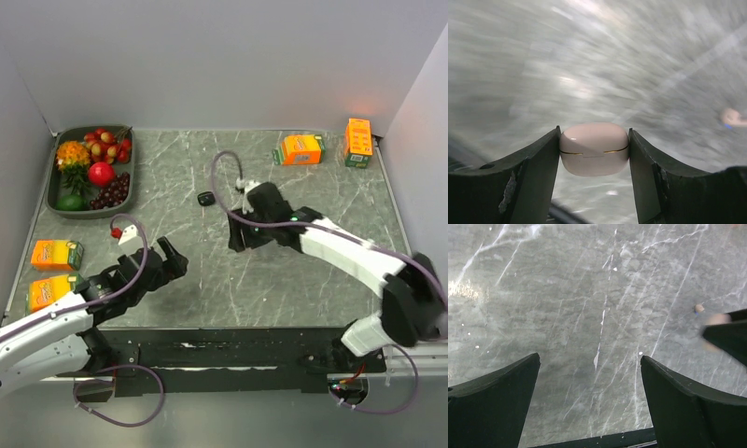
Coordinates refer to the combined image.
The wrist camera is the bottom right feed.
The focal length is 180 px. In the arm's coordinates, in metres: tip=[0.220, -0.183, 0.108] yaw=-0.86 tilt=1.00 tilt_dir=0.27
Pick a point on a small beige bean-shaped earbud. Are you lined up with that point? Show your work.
Small beige bean-shaped earbud: at (699, 308)
Going straight down, the gripper lands at: (549, 349)
Offset right in the picture: about 0.308 m
Offset up in the picture: about 0.076 m
Picture right, in the arm's axes = (cos(yaw), sin(yaw)) = (cos(-0.86), sin(-0.86)) = (0.652, -0.758)
Picture up, in the arm's axes = (-sin(yaw), cos(yaw)) = (0.758, 0.652)
Move = offset right * picture right + offset up * picture up = 0.308 * (0.652, -0.758) + 0.076 * (0.758, 0.652) = (0.258, -0.184) m
New position = tip + move = (0.220, -0.183) + (0.258, -0.184) = (0.478, -0.367) m
Length of the move = sqrt(0.258^2 + (-0.184)^2) = 0.317 m
Lined up (within 0.02 m)? 0.317 >= 0.02, so no
